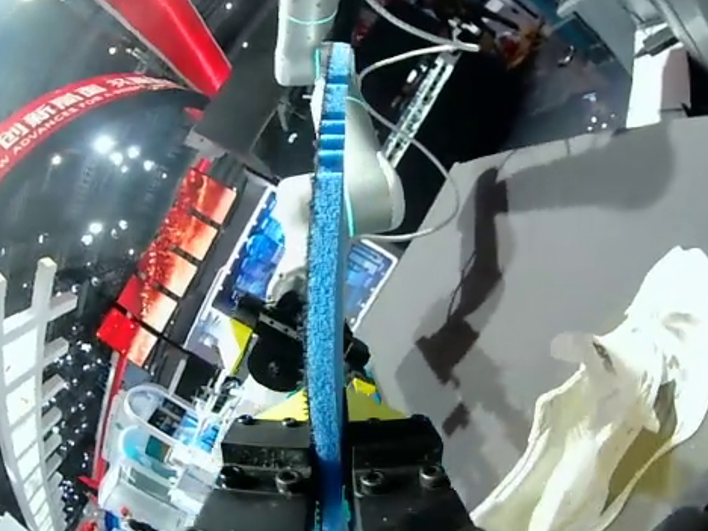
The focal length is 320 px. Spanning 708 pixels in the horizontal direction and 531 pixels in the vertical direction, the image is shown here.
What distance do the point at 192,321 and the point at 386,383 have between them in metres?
5.954

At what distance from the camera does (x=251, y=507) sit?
2.17 inches

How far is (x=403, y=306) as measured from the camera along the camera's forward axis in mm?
781

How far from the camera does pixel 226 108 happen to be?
7.643 feet

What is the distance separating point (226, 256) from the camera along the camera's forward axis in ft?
18.453

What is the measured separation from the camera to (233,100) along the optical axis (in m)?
2.341

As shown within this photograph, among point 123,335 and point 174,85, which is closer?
point 174,85

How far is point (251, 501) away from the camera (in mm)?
57

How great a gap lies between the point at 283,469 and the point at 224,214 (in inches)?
236.16

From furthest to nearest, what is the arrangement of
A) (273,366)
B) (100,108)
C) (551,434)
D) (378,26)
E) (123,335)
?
(123,335), (100,108), (378,26), (273,366), (551,434)

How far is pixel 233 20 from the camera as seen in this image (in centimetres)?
415.7

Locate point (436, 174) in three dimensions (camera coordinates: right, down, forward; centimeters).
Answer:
(66.1, -72.8, 244.1)

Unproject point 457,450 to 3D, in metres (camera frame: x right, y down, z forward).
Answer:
(0.138, 0.242, 0.356)

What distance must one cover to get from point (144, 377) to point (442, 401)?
7.002 metres

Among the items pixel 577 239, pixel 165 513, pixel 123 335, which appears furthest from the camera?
pixel 123 335

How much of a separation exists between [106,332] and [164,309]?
1600 mm

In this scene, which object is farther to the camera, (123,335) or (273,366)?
(123,335)

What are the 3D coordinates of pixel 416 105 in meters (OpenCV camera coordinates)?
(0.521, -1.321, 2.372)

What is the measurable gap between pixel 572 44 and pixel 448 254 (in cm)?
260.3

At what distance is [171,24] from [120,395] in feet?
22.020

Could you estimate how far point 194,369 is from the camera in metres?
5.506

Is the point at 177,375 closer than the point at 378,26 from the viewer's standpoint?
No

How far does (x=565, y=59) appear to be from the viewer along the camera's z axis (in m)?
1.747
